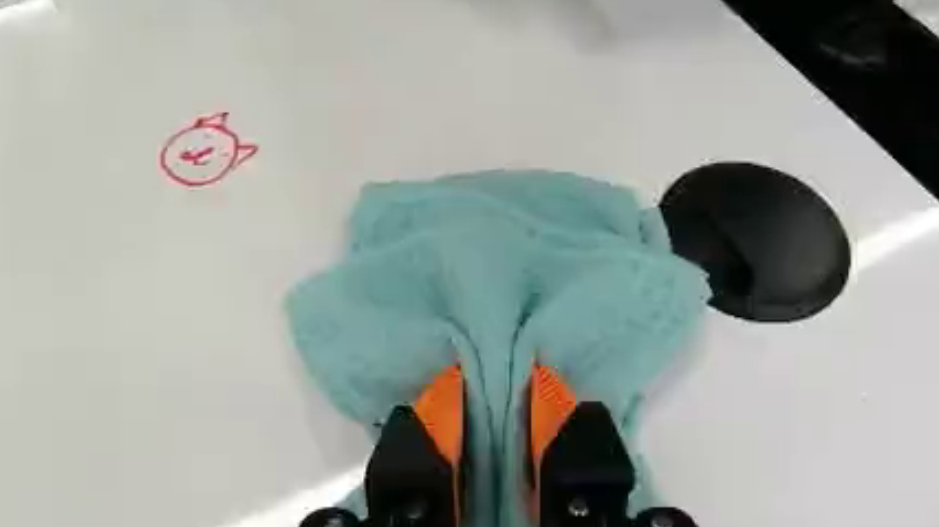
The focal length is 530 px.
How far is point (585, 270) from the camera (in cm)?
22.3
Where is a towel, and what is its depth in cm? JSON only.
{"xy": [525, 267], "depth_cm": 22.1}
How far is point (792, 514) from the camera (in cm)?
19.6
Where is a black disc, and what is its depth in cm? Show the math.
Location: (757, 241)
Endpoints: (709, 163), (812, 317)
Span in the image = sqrt((812 - 709)^2 + (317 - 163)^2) = 185 px
True span: about 9.0 cm
Distance = focal length * true span / span in the image = 530 * 9.0 / 185 = 25.8 cm
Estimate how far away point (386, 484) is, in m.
0.12
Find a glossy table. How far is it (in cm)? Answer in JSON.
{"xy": [31, 369], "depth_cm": 22.4}
